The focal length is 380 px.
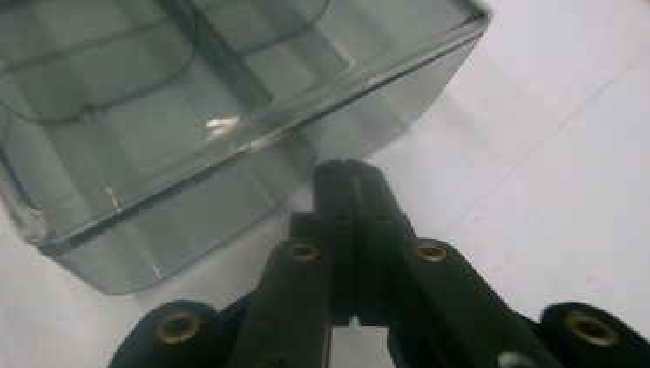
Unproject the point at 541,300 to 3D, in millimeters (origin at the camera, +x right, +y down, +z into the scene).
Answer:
(69, 37, 123)

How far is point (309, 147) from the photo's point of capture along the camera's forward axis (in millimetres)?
93

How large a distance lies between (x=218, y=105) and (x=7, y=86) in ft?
0.22

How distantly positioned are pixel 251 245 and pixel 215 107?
5.1 centimetres

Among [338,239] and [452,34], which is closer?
[338,239]

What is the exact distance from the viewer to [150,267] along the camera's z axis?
87 millimetres

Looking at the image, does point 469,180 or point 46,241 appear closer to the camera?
point 46,241

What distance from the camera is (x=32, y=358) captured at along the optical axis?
0.282 ft

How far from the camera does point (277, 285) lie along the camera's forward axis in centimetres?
6.2

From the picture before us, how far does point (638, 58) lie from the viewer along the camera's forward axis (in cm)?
20.9

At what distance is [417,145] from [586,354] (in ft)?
0.33

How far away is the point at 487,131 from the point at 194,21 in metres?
0.12

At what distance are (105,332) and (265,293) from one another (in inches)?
2.29

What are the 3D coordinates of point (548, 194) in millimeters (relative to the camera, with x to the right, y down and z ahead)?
(85, 4, 146)

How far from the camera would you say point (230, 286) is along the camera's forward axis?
0.10 meters

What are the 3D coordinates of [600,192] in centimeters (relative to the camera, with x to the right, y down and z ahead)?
(10.9, 0.3, 15.3)

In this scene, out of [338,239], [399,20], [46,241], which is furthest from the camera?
[399,20]

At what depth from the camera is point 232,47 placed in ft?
0.47

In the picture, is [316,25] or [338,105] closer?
[338,105]

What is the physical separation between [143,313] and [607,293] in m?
0.15

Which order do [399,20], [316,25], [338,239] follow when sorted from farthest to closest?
1. [316,25]
2. [399,20]
3. [338,239]

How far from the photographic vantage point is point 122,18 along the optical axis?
0.14 meters

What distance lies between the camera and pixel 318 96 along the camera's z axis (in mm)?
81
